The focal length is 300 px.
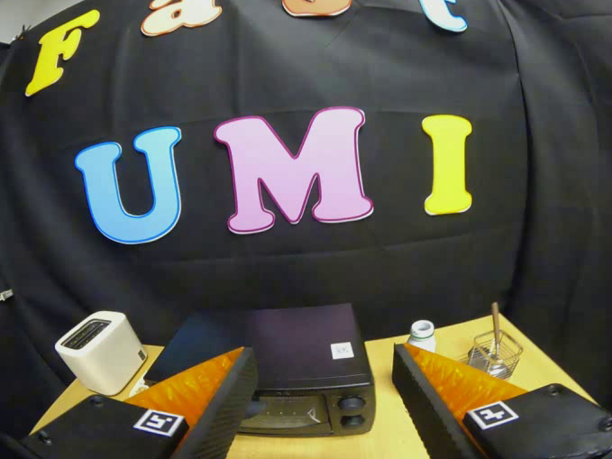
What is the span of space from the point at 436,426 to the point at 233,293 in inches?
30.74

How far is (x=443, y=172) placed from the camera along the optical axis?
76.0 centimetres

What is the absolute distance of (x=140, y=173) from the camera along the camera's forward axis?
0.699m

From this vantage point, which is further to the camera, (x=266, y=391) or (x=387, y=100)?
(x=387, y=100)

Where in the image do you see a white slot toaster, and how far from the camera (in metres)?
(100, 353), 0.480 metres

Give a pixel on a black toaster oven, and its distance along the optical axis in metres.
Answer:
(299, 369), 0.367 metres

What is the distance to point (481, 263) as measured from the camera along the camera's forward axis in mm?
842

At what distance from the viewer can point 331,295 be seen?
2.691ft

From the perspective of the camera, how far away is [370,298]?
2.735ft

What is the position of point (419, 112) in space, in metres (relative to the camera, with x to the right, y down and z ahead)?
(0.309, -0.373, 0.714)

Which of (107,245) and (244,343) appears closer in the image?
(244,343)

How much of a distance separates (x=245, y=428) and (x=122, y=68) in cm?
105.4

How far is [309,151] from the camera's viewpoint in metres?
0.721

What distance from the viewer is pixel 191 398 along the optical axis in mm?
89

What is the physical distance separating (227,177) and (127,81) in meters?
0.470

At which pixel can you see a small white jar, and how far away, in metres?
(423, 335), 0.441 metres

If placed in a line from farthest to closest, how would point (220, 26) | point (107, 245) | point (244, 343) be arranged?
point (107, 245) → point (220, 26) → point (244, 343)

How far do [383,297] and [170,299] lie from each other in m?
0.633

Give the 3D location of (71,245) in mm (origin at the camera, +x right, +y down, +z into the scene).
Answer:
(-756, 62, 725)

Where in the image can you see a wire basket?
(496, 354)

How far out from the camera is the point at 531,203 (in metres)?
0.777
